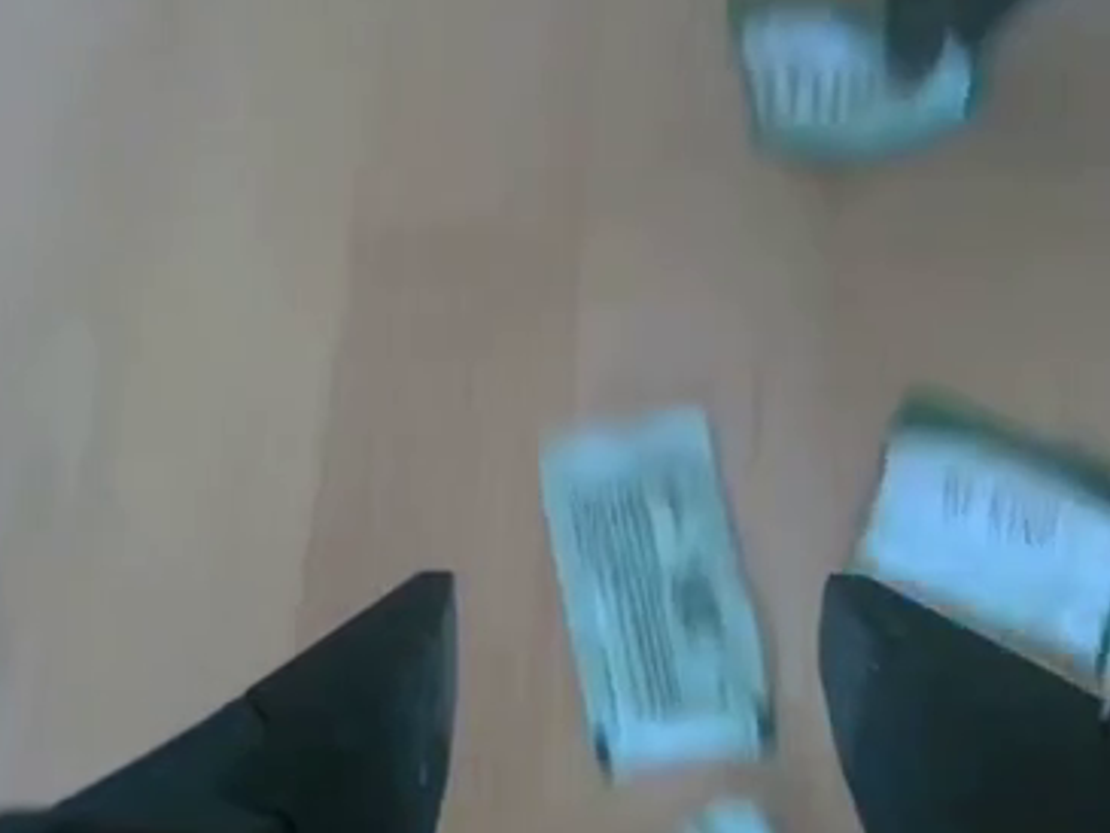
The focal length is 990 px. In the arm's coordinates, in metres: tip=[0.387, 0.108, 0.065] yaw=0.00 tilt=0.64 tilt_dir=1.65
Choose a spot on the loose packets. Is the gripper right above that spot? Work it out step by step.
Loose packets: at (646, 609)
Spot straight below the gripper: (617, 680)
Gap right in the picture ≈ 0.006 m
Gap up in the picture ≈ 0.012 m
Picture right, in the arm's axes = (cos(yaw), sin(yaw)) = (cos(0.00), sin(0.00)) = (1.000, 0.000)
Picture up, in the arm's axes = (-sin(yaw), cos(yaw)) = (0.000, 1.000)
Move = gap right × picture right + gap up × picture up = 0.006 × (1.000, 0.000) + 0.012 × (0.000, 1.000) = (0.006, 0.012) m
New position = tip + move = (0.387, 0.108) + (0.006, 0.012) = (0.393, 0.120) m
Distance to move = √(0.006² + 0.012²) = 0.013 m
Lined up (within 0.02 m)? 0.013 < 0.02, so yes
